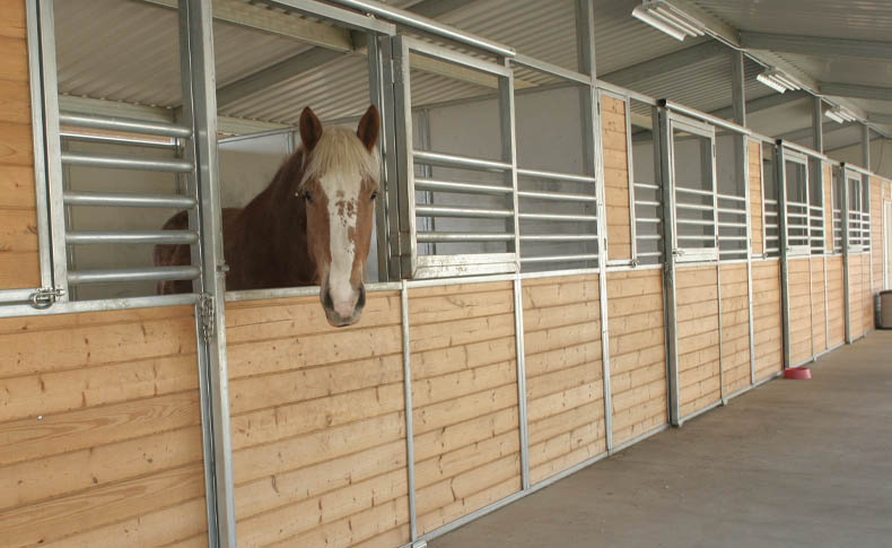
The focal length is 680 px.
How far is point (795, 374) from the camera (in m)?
6.250
